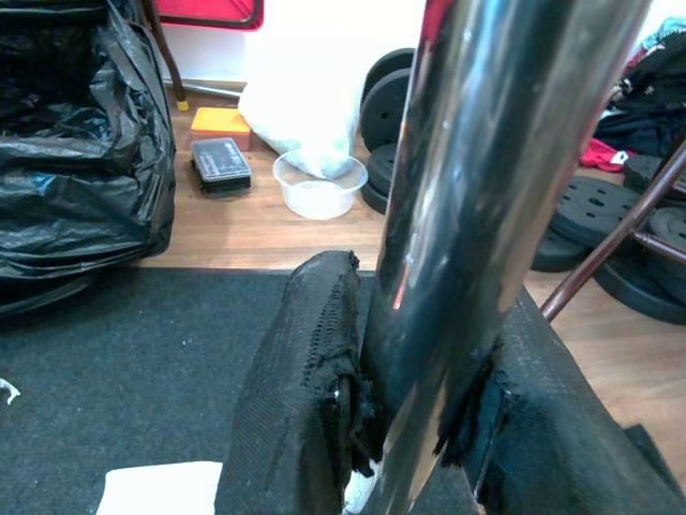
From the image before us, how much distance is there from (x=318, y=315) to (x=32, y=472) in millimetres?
480

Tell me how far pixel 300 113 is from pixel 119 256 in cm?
50.3

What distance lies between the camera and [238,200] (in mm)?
815

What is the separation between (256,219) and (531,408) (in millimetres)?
742

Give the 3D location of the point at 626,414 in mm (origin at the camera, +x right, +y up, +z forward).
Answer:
(349, -200, 531)

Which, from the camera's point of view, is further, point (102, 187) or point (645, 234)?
point (645, 234)

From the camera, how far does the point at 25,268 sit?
45.9 cm

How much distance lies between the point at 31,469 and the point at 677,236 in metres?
0.876

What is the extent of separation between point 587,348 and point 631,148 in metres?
0.713

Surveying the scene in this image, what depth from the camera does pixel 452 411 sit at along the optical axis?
0.066 metres

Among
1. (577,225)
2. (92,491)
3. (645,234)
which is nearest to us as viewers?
(92,491)

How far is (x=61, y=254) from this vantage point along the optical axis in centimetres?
47.8

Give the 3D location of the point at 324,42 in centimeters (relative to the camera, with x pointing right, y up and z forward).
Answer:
(-3.6, 42.8, 89.1)

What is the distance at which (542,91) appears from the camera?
0.057 m

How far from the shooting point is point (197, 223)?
743mm

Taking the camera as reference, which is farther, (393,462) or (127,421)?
(127,421)

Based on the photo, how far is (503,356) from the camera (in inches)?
2.46

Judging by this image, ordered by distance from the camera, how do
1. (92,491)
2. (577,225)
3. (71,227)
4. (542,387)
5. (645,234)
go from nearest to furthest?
(542,387) → (92,491) → (71,227) → (645,234) → (577,225)

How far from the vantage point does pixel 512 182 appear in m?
0.063

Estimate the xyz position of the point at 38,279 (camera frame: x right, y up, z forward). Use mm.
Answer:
(-323, -30, 463)

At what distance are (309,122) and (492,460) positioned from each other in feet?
2.839

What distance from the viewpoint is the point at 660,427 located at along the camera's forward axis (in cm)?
52.2

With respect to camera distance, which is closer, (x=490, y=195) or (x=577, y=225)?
(x=490, y=195)
